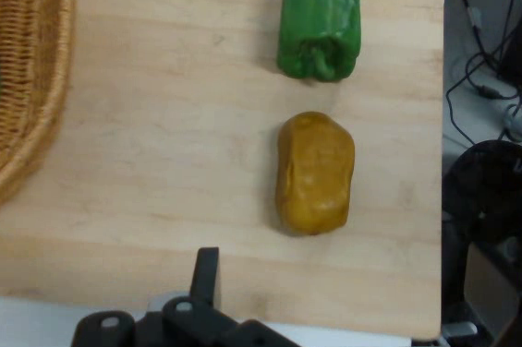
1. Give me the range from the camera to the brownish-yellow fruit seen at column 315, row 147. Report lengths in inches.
15.1 inches
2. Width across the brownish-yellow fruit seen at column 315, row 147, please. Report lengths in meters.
0.051 meters
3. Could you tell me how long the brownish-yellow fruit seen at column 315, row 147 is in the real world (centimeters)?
8.6 centimeters
